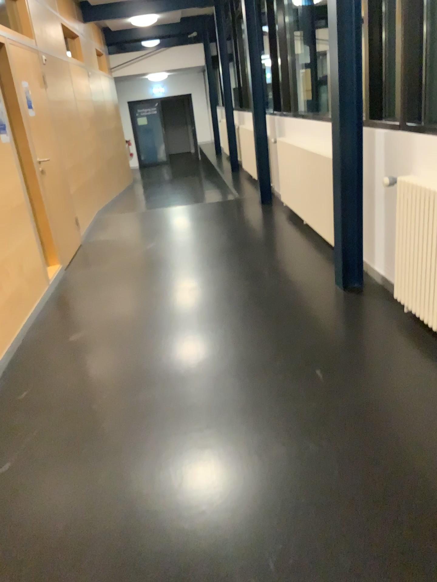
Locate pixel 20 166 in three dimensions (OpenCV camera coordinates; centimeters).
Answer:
(-149, -90, 368)

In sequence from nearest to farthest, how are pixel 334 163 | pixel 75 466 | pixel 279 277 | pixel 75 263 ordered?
1. pixel 75 466
2. pixel 334 163
3. pixel 279 277
4. pixel 75 263

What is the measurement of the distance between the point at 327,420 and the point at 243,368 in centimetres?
64

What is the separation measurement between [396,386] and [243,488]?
37.5 inches

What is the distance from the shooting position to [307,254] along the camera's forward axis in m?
4.36

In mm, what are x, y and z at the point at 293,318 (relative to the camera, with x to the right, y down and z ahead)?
(495, 219, 3168)

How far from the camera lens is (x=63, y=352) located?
10.2 ft

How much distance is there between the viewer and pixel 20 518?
1847 millimetres

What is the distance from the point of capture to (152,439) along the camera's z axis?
2189 millimetres

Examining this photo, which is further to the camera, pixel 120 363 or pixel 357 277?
pixel 357 277

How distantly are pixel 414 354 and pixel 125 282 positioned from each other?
2462 mm

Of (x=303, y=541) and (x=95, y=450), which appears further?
(x=95, y=450)

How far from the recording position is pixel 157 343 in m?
3.06

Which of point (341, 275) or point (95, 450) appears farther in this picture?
point (341, 275)

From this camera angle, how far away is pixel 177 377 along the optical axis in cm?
265

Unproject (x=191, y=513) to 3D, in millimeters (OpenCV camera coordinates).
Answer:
(-95, 831, 1766)

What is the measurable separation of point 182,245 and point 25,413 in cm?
274

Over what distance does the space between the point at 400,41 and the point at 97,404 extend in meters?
2.73

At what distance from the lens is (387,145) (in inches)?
121

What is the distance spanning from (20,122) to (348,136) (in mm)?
2475

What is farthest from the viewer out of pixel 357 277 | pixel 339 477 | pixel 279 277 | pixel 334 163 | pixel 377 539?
pixel 279 277

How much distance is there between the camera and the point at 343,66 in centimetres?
302

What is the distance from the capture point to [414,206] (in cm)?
262
